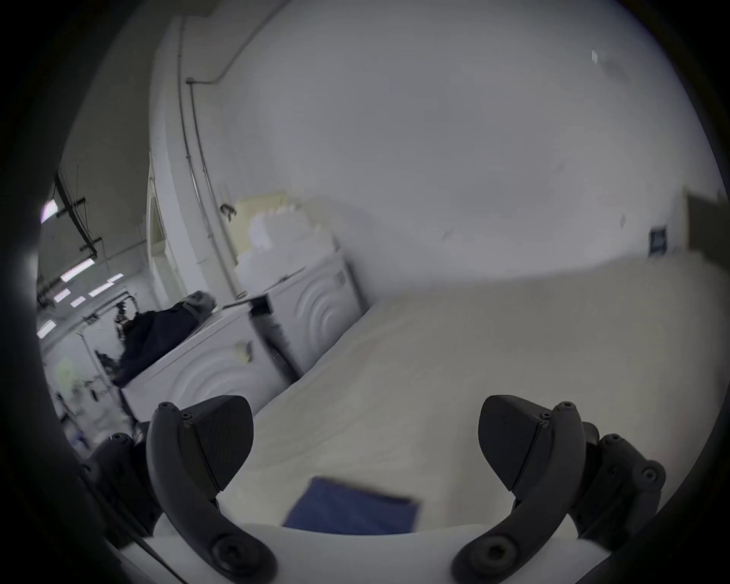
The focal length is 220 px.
Which sits further from the lens, the surface at (x=450, y=445) or the surface at (x=194, y=192)?
1: the surface at (x=194, y=192) 2: the surface at (x=450, y=445)
=> 1: the surface at (x=194, y=192)
Which sits further from the lens, the surface at (x=462, y=139) or the surface at (x=472, y=374)?
1: the surface at (x=472, y=374) 2: the surface at (x=462, y=139)
=> 2: the surface at (x=462, y=139)
Which sits further from the lens, the surface at (x=302, y=258) or the surface at (x=328, y=219)?
1: the surface at (x=302, y=258) 2: the surface at (x=328, y=219)
=> 2: the surface at (x=328, y=219)
At what distance from the camera does the surface at (x=305, y=155) appear?
1: 55.4 cm 2: 118.2 cm
=> 2: 118.2 cm
Find the distance between the surface at (x=462, y=139) and the surface at (x=472, y=374).
1: 53.8 cm 2: 176.8 cm 3: 97.6 cm 4: 320.5 cm
=> 3: 97.6 cm
